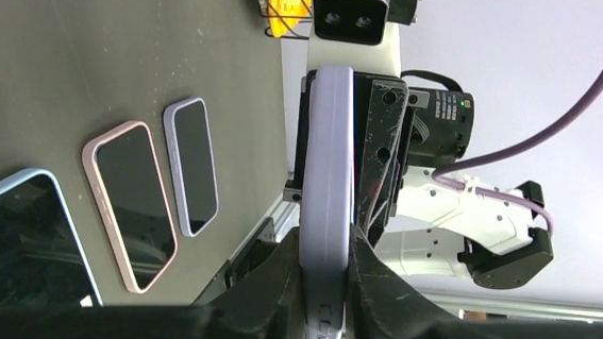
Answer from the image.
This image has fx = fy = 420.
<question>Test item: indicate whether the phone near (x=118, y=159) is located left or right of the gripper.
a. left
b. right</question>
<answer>a.</answer>
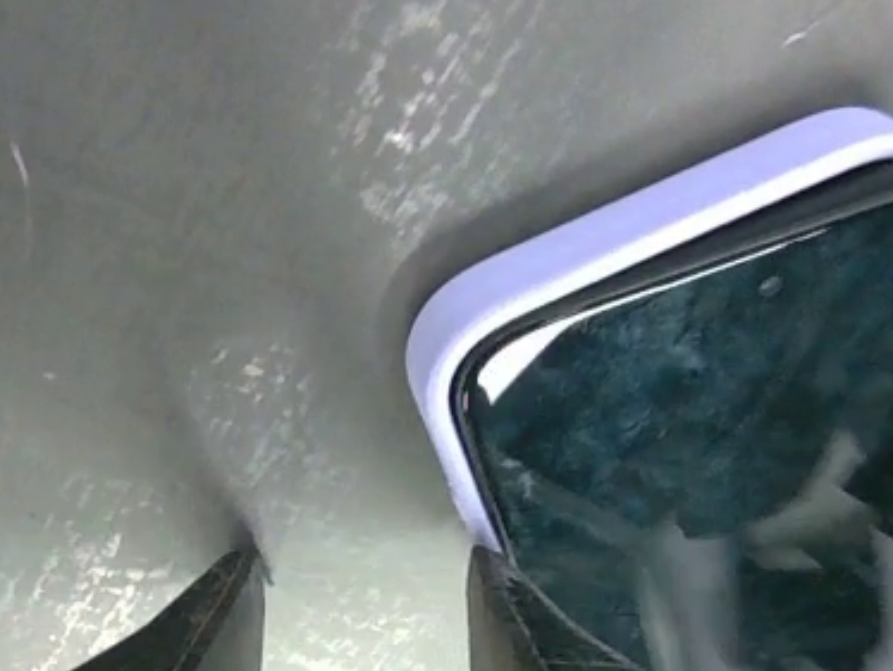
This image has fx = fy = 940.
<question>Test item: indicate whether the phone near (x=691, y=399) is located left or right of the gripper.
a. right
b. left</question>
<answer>a.</answer>
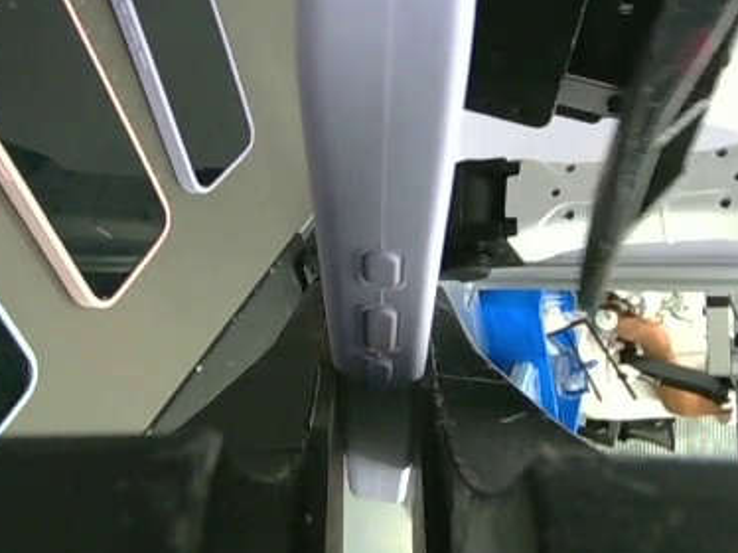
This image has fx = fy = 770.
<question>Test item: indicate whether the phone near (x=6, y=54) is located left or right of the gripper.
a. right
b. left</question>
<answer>b.</answer>
